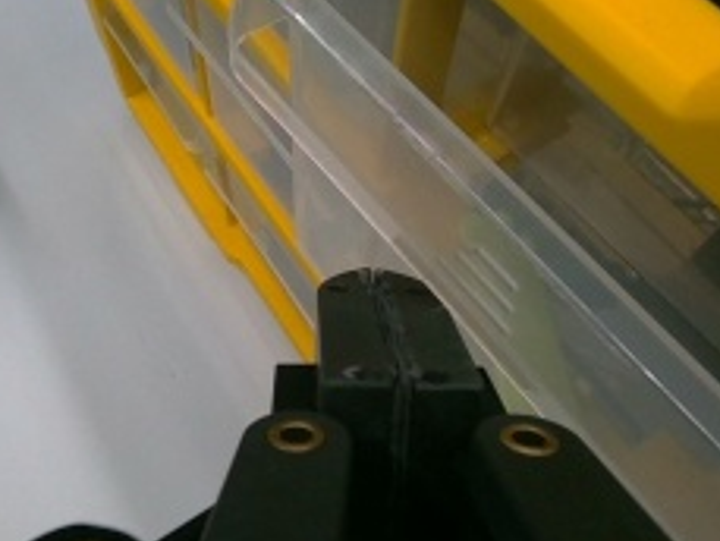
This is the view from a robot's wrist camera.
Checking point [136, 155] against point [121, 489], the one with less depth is point [121, 489].
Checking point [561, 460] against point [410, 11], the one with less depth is point [561, 460].
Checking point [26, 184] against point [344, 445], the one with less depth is point [344, 445].
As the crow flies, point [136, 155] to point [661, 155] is 41 cm.
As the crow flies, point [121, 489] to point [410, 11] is 31 cm.
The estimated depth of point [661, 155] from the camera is 9 cm.
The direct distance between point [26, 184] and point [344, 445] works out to 43 cm.
